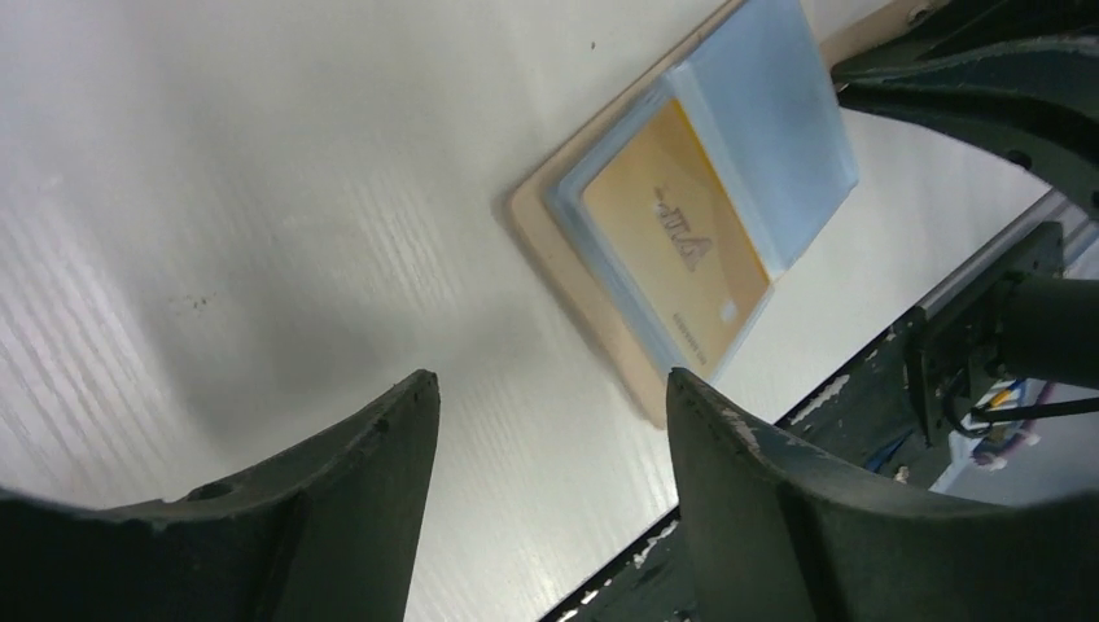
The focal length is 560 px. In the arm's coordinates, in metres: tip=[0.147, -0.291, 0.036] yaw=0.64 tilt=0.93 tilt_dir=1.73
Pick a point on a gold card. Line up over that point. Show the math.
Gold card: at (657, 204)
Where the gripper would land: (502, 366)
Error right in the image ≈ 0.054 m
Error up in the image ≈ 0.051 m
Image right, in the arm's axes = (cos(yaw), sin(yaw)) = (cos(0.64), sin(0.64)) = (0.802, 0.597)
Image up, in the arm's axes = (-sin(yaw), cos(yaw)) = (-0.597, 0.802)
Move = error right * image right + error up * image up = 0.054 * (0.802, 0.597) + 0.051 * (-0.597, 0.802) = (0.013, 0.073) m
Goal = tip + move = (0.147, -0.291) + (0.013, 0.073) = (0.160, -0.218) m
Length of the move = sqrt(0.013^2 + 0.073^2) = 0.074 m
Lined up before the move (within 0.02 m)? 0.074 >= 0.02, so no
